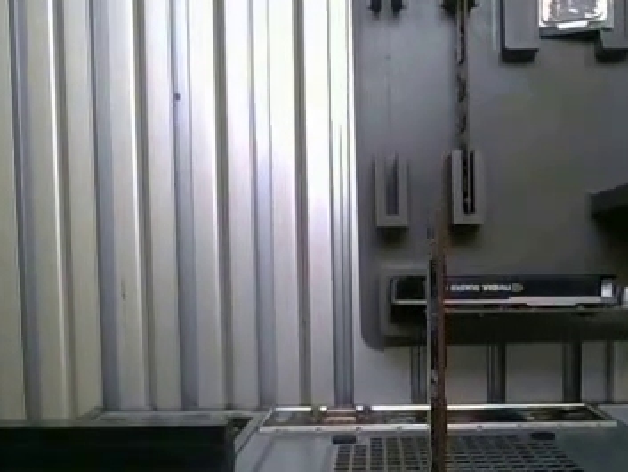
1. depth from camera for the point at [205, 32]
0.367 metres
2. Please estimate how far the point at [385, 408] lies from the point at [611, 191].
0.149 metres
3. depth of the point at [612, 467]
0.227 metres
4. Which one's further back, the point at [611, 191] or the point at [61, 219]?
The point at [61, 219]
